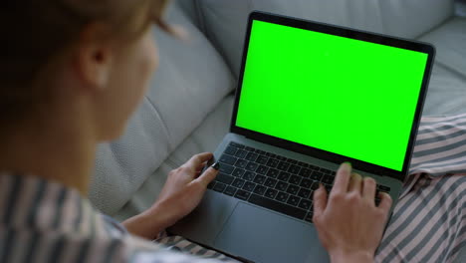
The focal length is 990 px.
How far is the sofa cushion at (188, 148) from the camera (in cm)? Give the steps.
Edges: (233, 100), (118, 220)
Physical span ~ 27.6 cm
Span in pixels = sqrt((233 - 118)**2 + (220 - 100)**2) = 166 px
Distance from the camera = focal length * physical span / span in pixels = 990 * 27.6 / 166 = 164.6 cm
